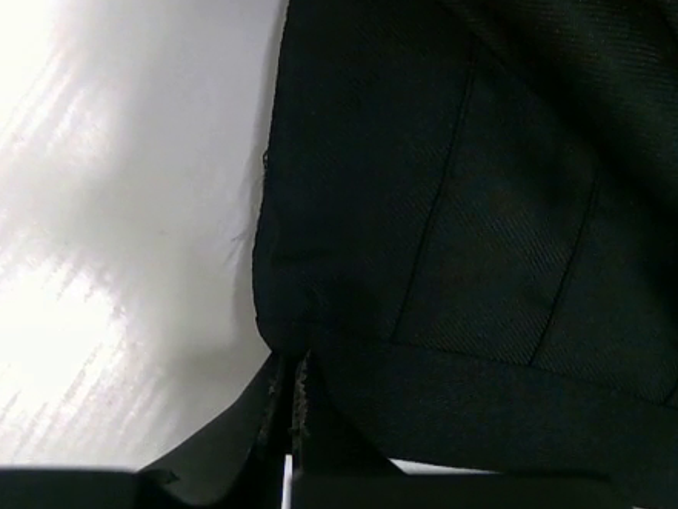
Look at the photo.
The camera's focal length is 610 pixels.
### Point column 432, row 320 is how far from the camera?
164mm

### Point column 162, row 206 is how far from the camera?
138mm

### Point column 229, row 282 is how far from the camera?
145mm

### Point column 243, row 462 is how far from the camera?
79mm

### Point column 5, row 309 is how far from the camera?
135mm

